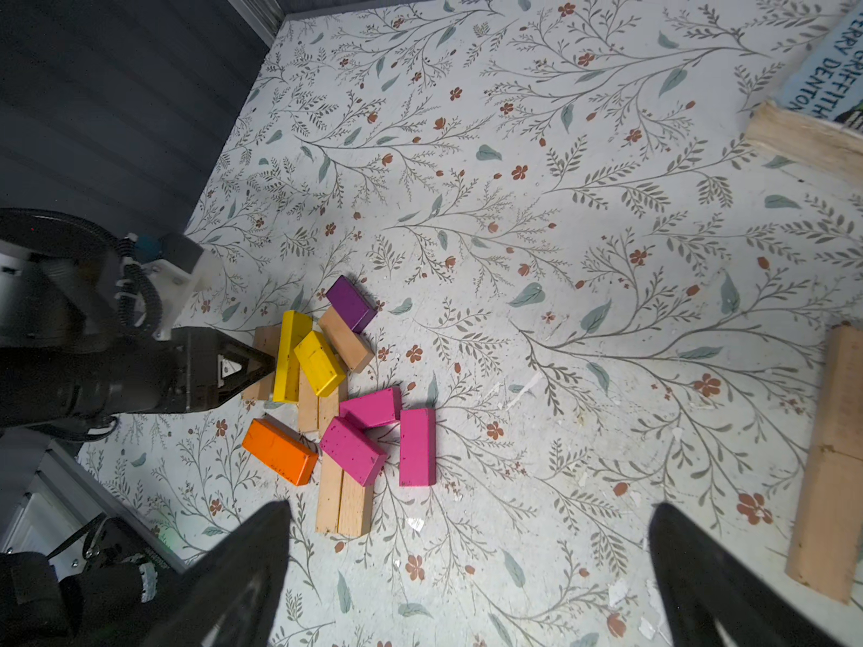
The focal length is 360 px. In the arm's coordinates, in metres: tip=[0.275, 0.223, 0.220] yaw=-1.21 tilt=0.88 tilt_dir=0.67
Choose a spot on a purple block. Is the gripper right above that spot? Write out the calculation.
Purple block: pixel (349, 304)
Going straight down, the gripper lands at: (567, 486)
Gap right in the image ≈ -0.209 m
Gap up in the image ≈ 0.161 m
Image right, in the arm's axes = (cos(yaw), sin(yaw)) = (cos(-1.21), sin(-1.21)) = (0.353, -0.936)
Image up, in the arm's axes = (-sin(yaw), cos(yaw)) = (0.936, 0.353)
Move = gap right × image right + gap up × image up = -0.209 × (0.353, -0.936) + 0.161 × (0.936, 0.353) = (0.077, 0.252) m
New position = tip + move = (0.275, 0.223) + (0.077, 0.252) = (0.352, 0.475) m
Length of the move = √(0.077² + 0.252²) = 0.264 m
Lined up (within 0.02 m)? 0.264 ≥ 0.02, so no
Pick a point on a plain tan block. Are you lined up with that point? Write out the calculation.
Plain tan block: pixel (346, 342)
Going straight down, the gripper lands at: (567, 486)
Gap right in the image ≈ -0.209 m
Gap up in the image ≈ 0.123 m
Image right, in the arm's axes = (cos(yaw), sin(yaw)) = (cos(-1.21), sin(-1.21)) = (0.353, -0.936)
Image up, in the arm's axes = (-sin(yaw), cos(yaw)) = (0.936, 0.353)
Move = gap right × image right + gap up × image up = -0.209 × (0.353, -0.936) + 0.123 × (0.936, 0.353) = (0.041, 0.239) m
New position = tip + move = (0.275, 0.223) + (0.041, 0.239) = (0.316, 0.462) m
Length of the move = √(0.041² + 0.239²) = 0.242 m
Lined up (within 0.02 m)? 0.242 ≥ 0.02, so no
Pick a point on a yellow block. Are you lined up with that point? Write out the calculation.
Yellow block: pixel (295, 329)
Going straight down, the gripper lands at: (567, 486)
Gap right in the image ≈ -0.267 m
Gap up in the image ≈ 0.139 m
Image right, in the arm's axes = (cos(yaw), sin(yaw)) = (cos(-1.21), sin(-1.21)) = (0.353, -0.936)
Image up, in the arm's axes = (-sin(yaw), cos(yaw)) = (0.936, 0.353)
Move = gap right × image right + gap up × image up = -0.267 × (0.353, -0.936) + 0.139 × (0.936, 0.353) = (0.036, 0.299) m
New position = tip + move = (0.275, 0.223) + (0.036, 0.299) = (0.311, 0.522) m
Length of the move = √(0.036² + 0.299²) = 0.301 m
Lined up (within 0.02 m)? 0.301 ≥ 0.02, so no
